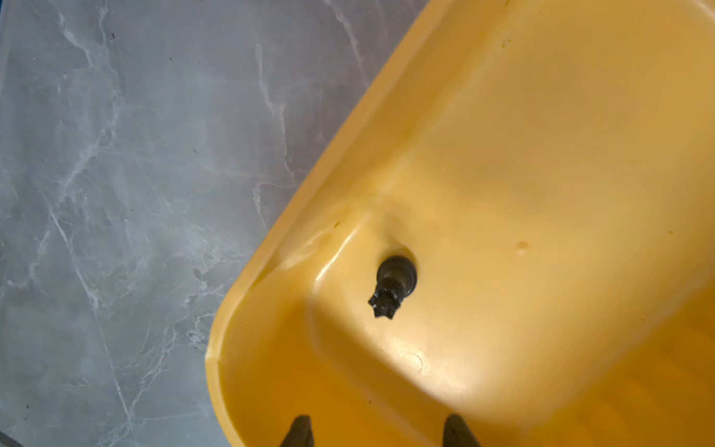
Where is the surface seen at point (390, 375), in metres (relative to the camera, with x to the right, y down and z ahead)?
(0.018, 0.075, 0.180)

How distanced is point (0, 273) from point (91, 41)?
153 mm

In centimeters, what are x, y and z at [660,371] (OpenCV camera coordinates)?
(12.8, 5.8, 13.8)

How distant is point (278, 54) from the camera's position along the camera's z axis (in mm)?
173

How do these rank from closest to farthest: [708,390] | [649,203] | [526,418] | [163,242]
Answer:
1. [708,390]
2. [649,203]
3. [526,418]
4. [163,242]

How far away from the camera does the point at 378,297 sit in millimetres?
136

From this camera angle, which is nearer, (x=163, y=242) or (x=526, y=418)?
(x=526, y=418)

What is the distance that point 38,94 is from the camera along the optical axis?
207 millimetres

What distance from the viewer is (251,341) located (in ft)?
0.48

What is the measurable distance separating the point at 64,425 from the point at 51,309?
78 millimetres

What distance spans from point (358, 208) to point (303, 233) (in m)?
0.04

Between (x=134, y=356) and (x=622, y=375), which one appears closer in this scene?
(x=622, y=375)

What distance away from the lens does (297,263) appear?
155 millimetres

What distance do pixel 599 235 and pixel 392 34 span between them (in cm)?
12.5

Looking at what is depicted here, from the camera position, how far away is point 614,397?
0.15 meters

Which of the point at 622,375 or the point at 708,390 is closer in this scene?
the point at 708,390

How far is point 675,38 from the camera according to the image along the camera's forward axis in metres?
0.13

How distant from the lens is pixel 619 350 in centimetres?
15.2

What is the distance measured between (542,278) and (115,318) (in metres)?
0.24

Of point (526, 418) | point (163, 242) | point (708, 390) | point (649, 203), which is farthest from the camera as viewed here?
point (163, 242)

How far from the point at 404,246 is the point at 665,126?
118 mm

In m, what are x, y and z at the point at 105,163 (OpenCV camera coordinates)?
(-0.138, -0.030, 0.204)

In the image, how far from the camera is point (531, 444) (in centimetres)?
16.5
